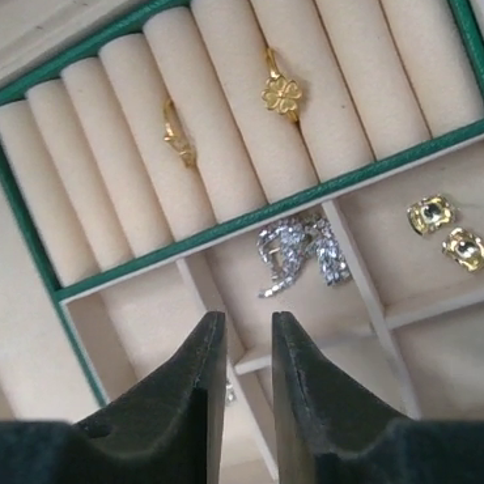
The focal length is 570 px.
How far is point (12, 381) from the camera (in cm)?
22.8
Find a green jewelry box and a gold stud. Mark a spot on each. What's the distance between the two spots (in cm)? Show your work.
Green jewelry box: pixel (480, 345), depth ≈ 16.6 cm
Gold stud: pixel (433, 215), depth ≈ 16.1 cm
Gap across the image ≈ 4.1 cm
Depth gap = 16.6 - 16.1 = 0.5 cm
Total distance = sqrt(gap across the image^2 + depth gap^2) = sqrt(4.1^2 + 0.5^2) = 4.1 cm
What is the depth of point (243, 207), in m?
0.166
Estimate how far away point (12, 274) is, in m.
0.216
